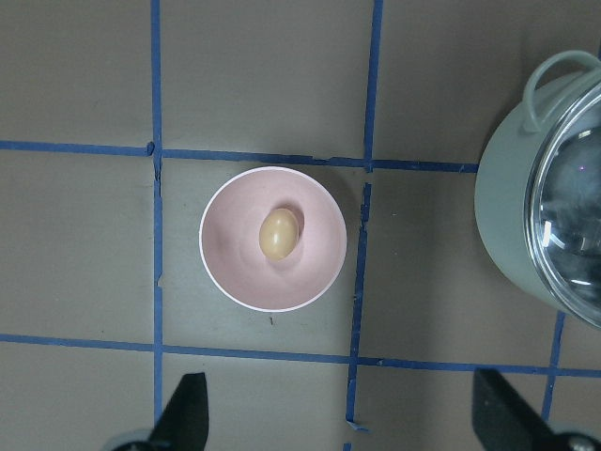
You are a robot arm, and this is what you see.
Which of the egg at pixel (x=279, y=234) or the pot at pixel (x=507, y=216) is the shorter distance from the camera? The pot, it seems.
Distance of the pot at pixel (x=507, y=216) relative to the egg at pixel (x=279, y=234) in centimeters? Looks like 22.5 cm.
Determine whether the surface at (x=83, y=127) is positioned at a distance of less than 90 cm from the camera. yep
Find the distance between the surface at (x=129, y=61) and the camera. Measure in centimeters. 48.0 cm or so.
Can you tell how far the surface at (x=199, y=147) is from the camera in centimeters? 49.3 cm from the camera.
